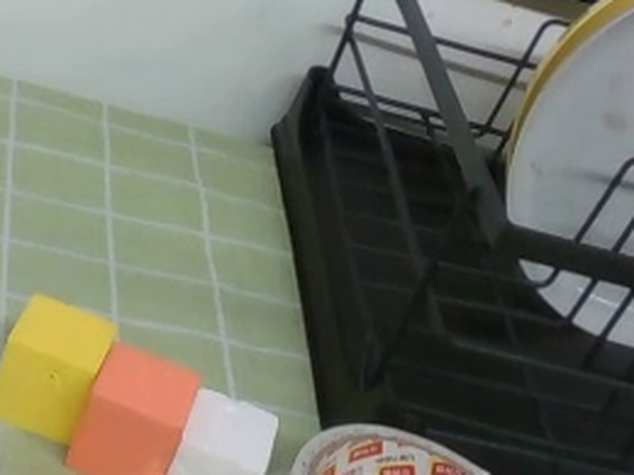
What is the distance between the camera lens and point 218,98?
0.829m

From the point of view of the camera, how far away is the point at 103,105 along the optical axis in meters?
0.815

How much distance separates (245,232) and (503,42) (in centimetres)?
19.6

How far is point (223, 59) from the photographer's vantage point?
81.6cm

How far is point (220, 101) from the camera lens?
0.831 m

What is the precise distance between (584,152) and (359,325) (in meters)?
0.149

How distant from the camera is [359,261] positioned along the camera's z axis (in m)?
0.716

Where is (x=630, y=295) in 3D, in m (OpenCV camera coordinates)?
(0.144, 0.027, 0.710)

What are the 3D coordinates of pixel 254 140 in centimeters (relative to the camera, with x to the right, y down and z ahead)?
(-3.5, -5.6, 84.5)

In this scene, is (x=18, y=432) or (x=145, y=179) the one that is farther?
(x=145, y=179)

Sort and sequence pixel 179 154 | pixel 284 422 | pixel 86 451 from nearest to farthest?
pixel 86 451, pixel 284 422, pixel 179 154

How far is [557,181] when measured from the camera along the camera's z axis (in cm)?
72.9

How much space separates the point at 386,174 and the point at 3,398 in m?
0.318

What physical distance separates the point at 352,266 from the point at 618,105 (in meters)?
0.149

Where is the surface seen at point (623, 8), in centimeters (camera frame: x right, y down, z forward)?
(13.8, -10.5, 69.4)

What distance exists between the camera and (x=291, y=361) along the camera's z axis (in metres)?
0.667

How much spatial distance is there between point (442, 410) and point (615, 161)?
17.4cm

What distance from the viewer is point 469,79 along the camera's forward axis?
0.846m

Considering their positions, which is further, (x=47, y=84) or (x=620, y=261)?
(x=47, y=84)

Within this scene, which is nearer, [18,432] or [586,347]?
[18,432]

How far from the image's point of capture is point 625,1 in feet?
2.284

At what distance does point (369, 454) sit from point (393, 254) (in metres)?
0.180

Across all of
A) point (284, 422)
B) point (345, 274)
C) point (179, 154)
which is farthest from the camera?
point (179, 154)
